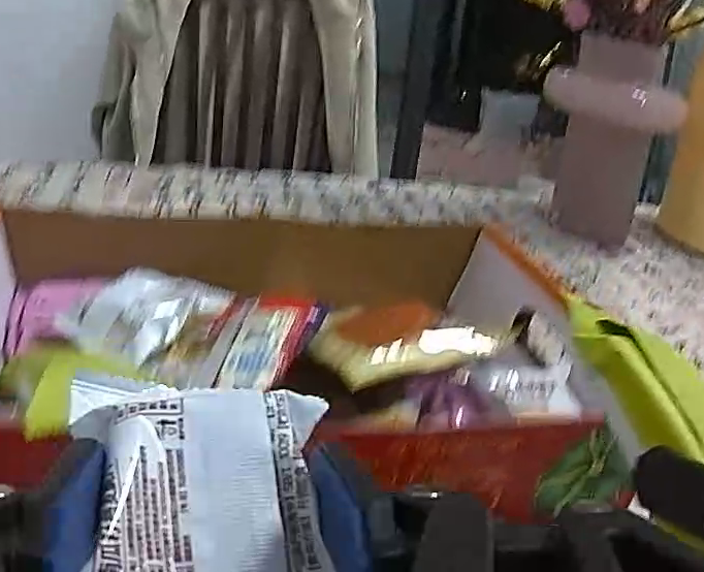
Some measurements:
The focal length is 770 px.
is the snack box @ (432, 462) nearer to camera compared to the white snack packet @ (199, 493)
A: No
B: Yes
A
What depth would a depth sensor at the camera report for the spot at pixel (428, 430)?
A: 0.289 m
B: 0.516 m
A
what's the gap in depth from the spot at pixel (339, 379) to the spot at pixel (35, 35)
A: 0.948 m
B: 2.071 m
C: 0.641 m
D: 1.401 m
D
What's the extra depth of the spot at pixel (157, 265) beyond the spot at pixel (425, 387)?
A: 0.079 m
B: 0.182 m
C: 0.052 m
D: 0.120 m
D
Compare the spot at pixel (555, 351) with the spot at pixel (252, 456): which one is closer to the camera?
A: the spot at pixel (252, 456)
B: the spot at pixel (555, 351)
A
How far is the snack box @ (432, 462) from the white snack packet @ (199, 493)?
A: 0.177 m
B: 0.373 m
A
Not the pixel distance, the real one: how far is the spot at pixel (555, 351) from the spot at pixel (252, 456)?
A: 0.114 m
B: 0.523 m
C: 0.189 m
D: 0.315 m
D
